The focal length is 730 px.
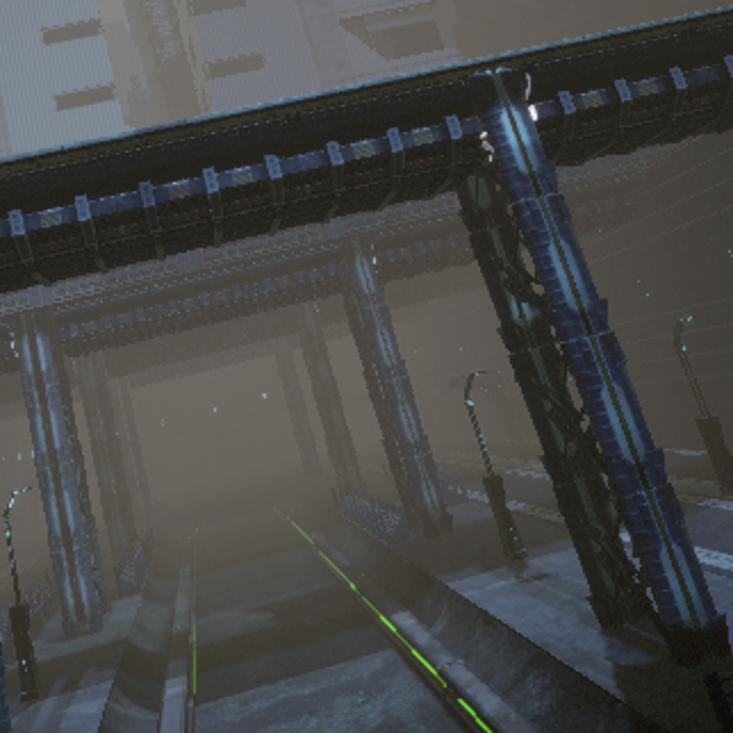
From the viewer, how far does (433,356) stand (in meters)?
65.9

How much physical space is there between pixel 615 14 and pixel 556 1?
6735 millimetres

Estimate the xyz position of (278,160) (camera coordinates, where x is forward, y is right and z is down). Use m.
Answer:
(14.68, -1.84, -4.33)

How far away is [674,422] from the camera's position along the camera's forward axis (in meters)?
37.2

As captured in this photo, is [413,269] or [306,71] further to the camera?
[306,71]

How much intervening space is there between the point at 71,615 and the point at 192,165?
64.4 feet

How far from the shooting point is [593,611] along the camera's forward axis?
1958 centimetres

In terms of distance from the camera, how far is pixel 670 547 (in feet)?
52.1

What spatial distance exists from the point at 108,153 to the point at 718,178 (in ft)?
77.8

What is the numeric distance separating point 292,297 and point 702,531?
15.6m

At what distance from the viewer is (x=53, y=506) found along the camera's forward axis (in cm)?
2709

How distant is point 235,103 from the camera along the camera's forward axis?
5512 cm

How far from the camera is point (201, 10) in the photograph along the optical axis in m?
55.3

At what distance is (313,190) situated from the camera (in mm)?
15118

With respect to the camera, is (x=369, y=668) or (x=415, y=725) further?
(x=369, y=668)

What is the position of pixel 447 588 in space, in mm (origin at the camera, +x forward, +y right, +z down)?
(24121, 2076, 6247)

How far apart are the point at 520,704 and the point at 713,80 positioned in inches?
557

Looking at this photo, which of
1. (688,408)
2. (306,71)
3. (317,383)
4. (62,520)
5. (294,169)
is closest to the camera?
(294,169)

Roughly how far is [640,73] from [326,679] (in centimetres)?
1741

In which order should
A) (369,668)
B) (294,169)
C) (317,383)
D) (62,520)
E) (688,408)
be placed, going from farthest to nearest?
1. (317,383)
2. (688,408)
3. (62,520)
4. (369,668)
5. (294,169)

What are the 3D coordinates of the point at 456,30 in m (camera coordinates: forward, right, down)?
(63.14, 8.00, -30.12)

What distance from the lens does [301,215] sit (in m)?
16.2

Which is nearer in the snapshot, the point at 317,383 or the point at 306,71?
the point at 317,383
